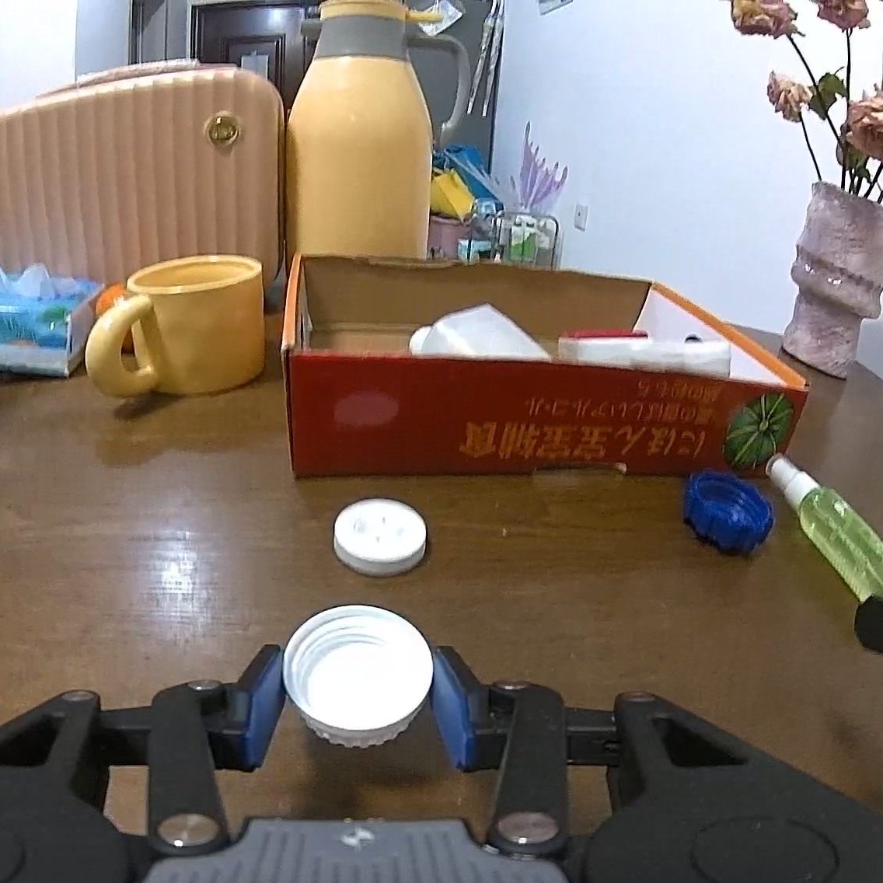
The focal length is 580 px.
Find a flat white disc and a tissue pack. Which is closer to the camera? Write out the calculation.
Flat white disc: pixel (381, 535), depth: about 25.2 cm
Tissue pack: pixel (8, 318), depth: about 36.6 cm
Compare the depths: 25.2 < 36.6
Closer: flat white disc
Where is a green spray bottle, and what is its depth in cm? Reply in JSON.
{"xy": [844, 528], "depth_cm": 24.1}
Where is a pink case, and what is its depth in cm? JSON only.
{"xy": [121, 170], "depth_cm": 40.9}
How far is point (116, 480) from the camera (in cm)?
29.7
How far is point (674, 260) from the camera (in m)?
1.199
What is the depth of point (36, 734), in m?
0.081
